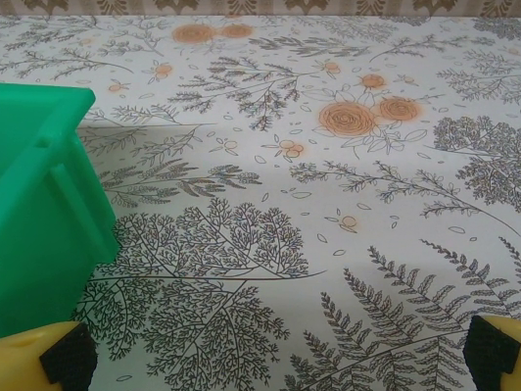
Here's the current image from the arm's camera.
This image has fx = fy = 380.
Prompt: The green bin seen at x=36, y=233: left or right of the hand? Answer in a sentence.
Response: Relative to my fingers, the green bin seen at x=36, y=233 is on my left.

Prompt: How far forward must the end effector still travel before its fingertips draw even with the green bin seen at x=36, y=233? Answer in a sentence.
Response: In the gripper's forward direction, the gap from the tips to the green bin seen at x=36, y=233 measures 1.8 in.

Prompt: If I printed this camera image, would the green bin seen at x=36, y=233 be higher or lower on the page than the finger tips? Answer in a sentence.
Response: The green bin seen at x=36, y=233 is higher in the camera image.

